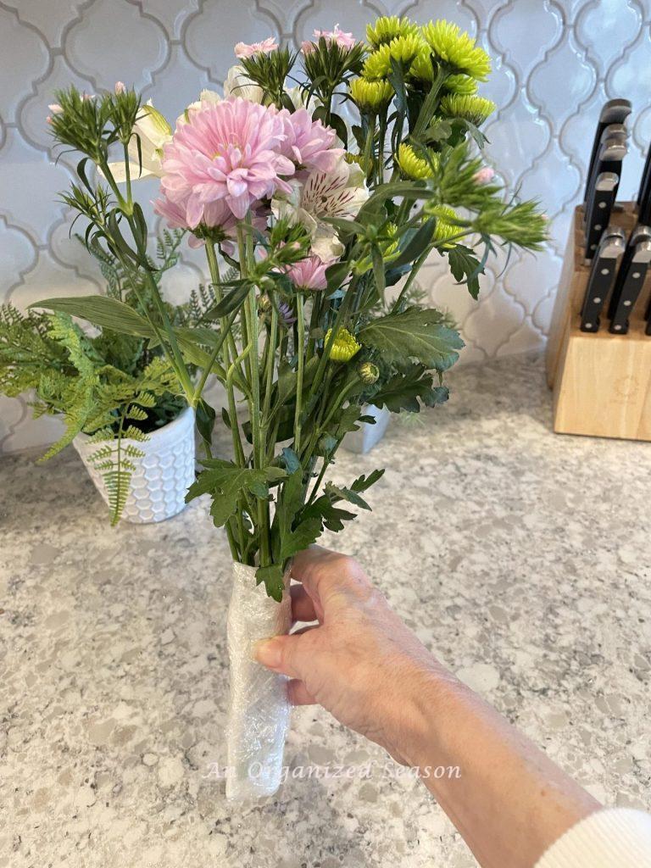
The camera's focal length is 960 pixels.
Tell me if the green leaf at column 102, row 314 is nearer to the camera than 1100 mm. yes
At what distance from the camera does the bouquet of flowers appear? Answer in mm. 537 mm
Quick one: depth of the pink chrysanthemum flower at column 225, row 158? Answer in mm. 487 mm
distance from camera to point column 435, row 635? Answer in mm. 899 mm
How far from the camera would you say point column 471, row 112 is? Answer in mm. 548 mm
